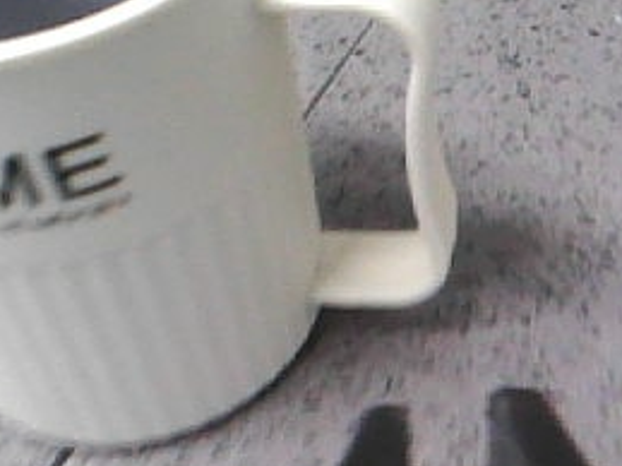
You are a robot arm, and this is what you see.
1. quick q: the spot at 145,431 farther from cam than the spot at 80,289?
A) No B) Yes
B)
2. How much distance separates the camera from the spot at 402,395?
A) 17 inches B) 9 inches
B)
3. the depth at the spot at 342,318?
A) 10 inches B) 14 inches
A)
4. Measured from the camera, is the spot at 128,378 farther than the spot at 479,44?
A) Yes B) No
B)
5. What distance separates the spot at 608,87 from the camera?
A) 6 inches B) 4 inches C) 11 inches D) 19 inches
C)
